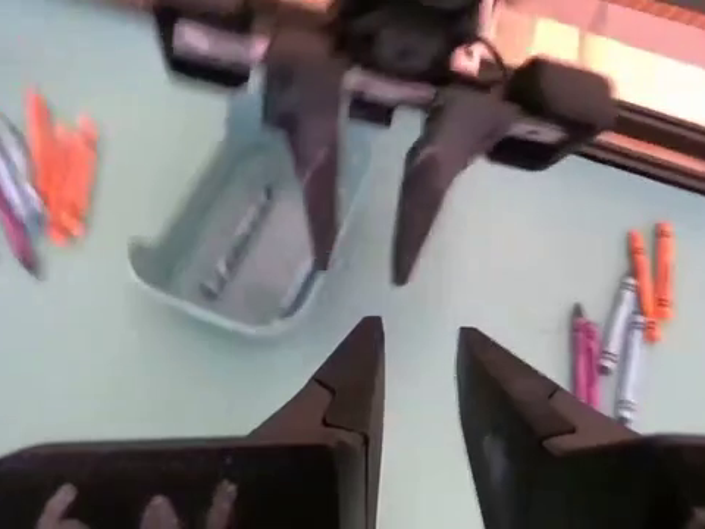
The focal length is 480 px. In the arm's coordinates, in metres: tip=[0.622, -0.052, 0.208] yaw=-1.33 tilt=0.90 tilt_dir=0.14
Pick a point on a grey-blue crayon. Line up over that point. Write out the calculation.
Grey-blue crayon: pixel (626, 299)
Spot straight below the gripper: (355, 472)
Offset right in the picture: about 0.187 m
Offset up in the picture: about 0.116 m
Picture right, in the arm's axes = (cos(yaw), sin(yaw)) = (cos(-1.33), sin(-1.33)) = (0.238, -0.971)
Picture up, in the arm's axes = (-sin(yaw), cos(yaw)) = (0.971, 0.238)
Move = offset right * picture right + offset up * picture up = 0.187 * (0.238, -0.971) + 0.116 * (0.971, 0.238) = (0.157, -0.154) m
New position = tip + move = (0.622, -0.052) + (0.157, -0.154) = (0.779, -0.206) m
Length of the move = sqrt(0.157^2 + (-0.154)^2) = 0.220 m
Already lined up (within 0.02 m)? 0.220 >= 0.02, so no
